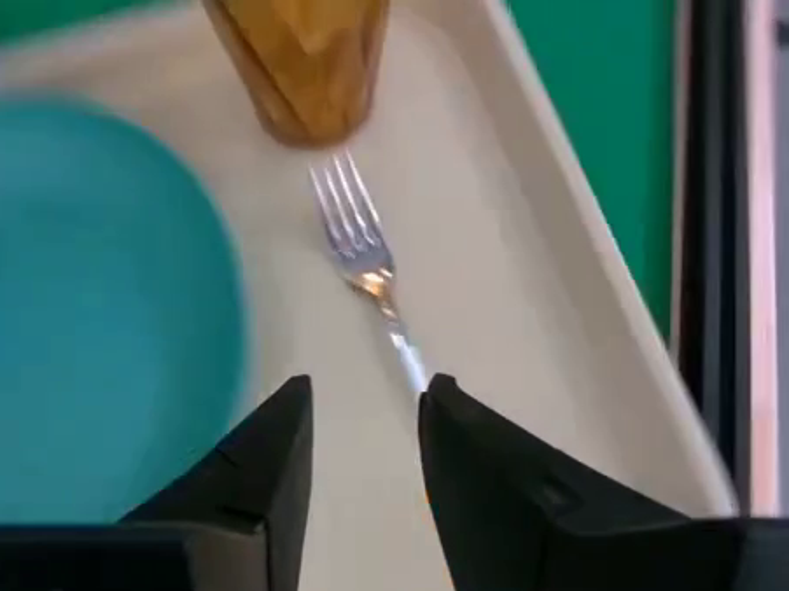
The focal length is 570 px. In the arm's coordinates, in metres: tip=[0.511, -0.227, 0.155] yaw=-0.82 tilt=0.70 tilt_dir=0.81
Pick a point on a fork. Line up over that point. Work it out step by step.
Fork: pixel (363, 263)
Where the gripper would land: (367, 461)
Error right in the picture ≈ 0.000 m
Error up in the picture ≈ 0.091 m
Picture right, in the arm's axes = (cos(yaw), sin(yaw)) = (cos(-0.82), sin(-0.82)) = (0.682, -0.731)
Picture up, in the arm's axes = (-sin(yaw), cos(yaw)) = (0.731, 0.682)
Move = error right × picture right + error up × picture up = 0.000 × (0.682, -0.731) + 0.091 × (0.731, 0.682) = (0.067, 0.062) m
New position = tip + move = (0.511, -0.227) + (0.067, 0.062) = (0.578, -0.165) m
Length of the move = √(0.067² + 0.062²) = 0.091 m
Lined up to begin with (within 0.02 m)? 0.091 ≥ 0.02, so no
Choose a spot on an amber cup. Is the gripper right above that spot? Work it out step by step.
Amber cup: pixel (298, 63)
Where the gripper would land: (367, 461)
Error right in the picture ≈ -0.026 m
Error up in the picture ≈ 0.158 m
Picture right, in the arm's axes = (cos(yaw), sin(yaw)) = (cos(-0.82), sin(-0.82)) = (0.682, -0.731)
Picture up, in the arm's axes = (-sin(yaw), cos(yaw)) = (0.731, 0.682)
Move = error right × picture right + error up × picture up = -0.026 × (0.682, -0.731) + 0.158 × (0.731, 0.682) = (0.098, 0.127) m
New position = tip + move = (0.511, -0.227) + (0.098, 0.127) = (0.609, -0.100) m
Length of the move = √(0.098² + 0.127²) = 0.160 m
Lined up (within 0.02 m)? 0.160 ≥ 0.02, so no
